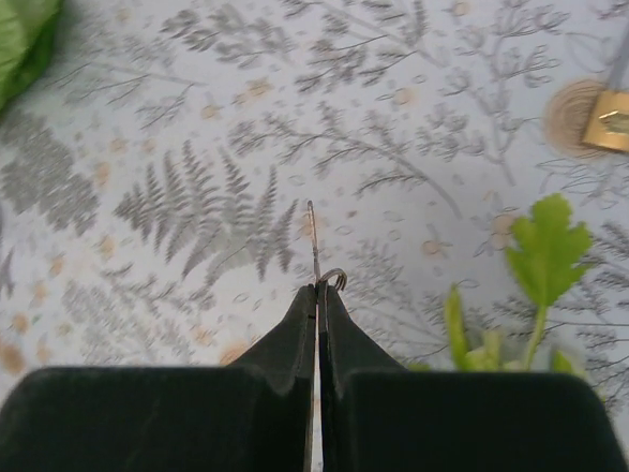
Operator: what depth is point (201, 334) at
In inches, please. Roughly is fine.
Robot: 12 inches
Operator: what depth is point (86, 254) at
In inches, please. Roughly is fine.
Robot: 14 inches
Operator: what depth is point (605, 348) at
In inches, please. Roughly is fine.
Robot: 8 inches
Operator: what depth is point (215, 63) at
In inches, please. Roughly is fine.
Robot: 11 inches
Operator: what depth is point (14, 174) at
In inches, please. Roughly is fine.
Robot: 15 inches
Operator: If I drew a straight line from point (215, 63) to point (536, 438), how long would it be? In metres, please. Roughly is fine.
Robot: 0.30 metres
